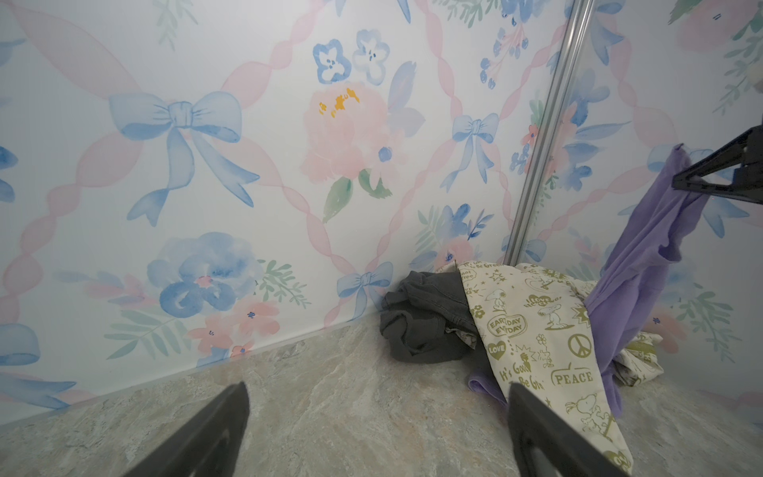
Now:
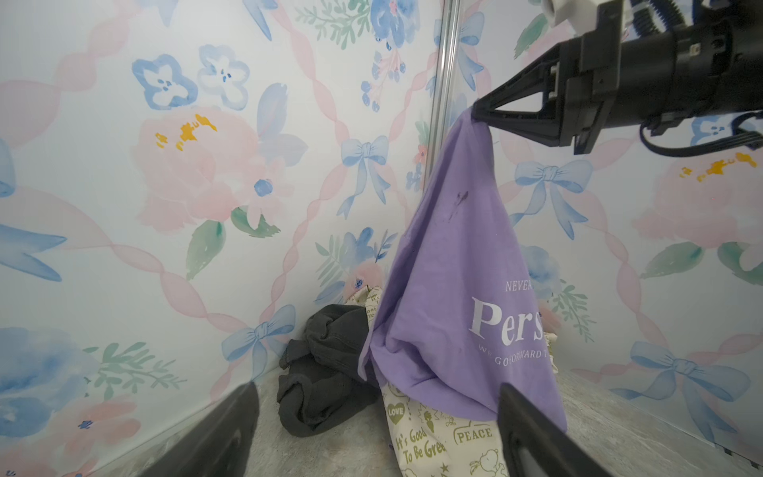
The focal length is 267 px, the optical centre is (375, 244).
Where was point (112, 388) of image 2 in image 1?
[268, 293]
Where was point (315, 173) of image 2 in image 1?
[427, 146]
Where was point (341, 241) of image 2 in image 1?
[440, 213]
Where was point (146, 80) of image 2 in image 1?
[320, 60]
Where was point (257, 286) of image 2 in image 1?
[368, 239]
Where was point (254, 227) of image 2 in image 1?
[373, 188]
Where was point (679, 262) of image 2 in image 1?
out of view
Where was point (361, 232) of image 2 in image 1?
[459, 208]
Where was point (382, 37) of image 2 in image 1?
[509, 13]
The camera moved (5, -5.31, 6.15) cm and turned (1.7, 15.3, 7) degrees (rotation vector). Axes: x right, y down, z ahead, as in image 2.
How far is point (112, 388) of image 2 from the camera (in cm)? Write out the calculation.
Same point in image 1: (268, 293)
Lens distortion: small, but non-square pixels can throw off triangulation
Depth ≈ 36.4 cm
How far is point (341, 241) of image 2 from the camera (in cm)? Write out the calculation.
Same point in image 1: (440, 213)
Lens distortion: small
Without the rotation = (440, 213) rotated by (-1.7, -15.3, -7) degrees = (364, 219)
Shift in x = 364 - 341 = 23 px
Pixels from centre = 364 - 375 = -11 px
Depth = (focal length × move right - pixels from centre × move ahead) / shift = (267 × 5 - (-11) × 6.15) / 23 = (1335 - (-67.65)) / 23 = 1402.65 / 23 = 61.0 cm
